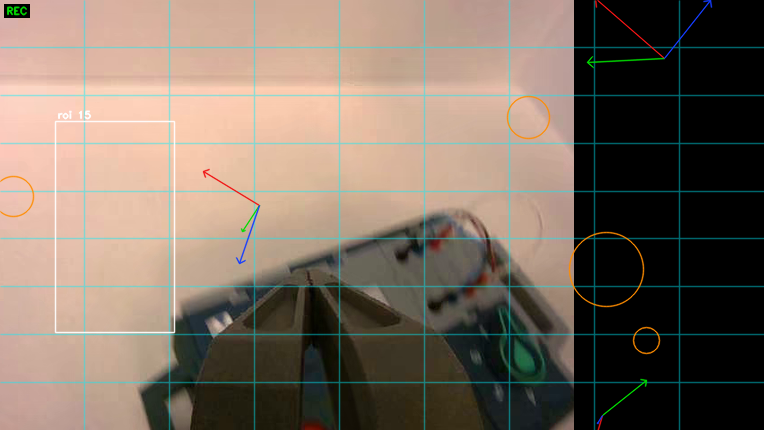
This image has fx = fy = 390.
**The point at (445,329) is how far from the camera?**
0.359 m.

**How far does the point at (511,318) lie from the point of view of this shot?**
0.378 m.

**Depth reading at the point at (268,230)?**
0.477 m.

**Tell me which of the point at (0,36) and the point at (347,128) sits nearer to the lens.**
The point at (0,36).

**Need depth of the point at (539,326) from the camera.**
0.387 m.

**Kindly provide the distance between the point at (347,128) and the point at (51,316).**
0.476 m.

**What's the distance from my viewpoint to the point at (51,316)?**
0.363 m.

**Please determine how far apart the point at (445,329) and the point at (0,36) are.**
0.609 m.

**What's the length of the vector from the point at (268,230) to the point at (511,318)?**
0.274 m.

